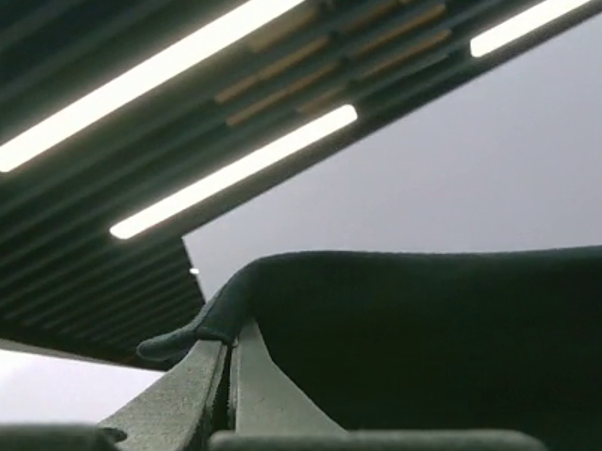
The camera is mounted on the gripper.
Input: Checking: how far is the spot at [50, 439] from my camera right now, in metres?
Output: About 0.033 metres
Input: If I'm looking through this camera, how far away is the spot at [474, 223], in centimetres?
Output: About 76.0 centimetres
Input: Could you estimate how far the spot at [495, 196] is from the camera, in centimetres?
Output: About 75.6 centimetres
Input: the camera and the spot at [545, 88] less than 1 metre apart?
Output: Yes
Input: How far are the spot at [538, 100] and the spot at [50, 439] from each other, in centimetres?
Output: About 79.4 centimetres
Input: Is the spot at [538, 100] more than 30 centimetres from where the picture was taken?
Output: Yes
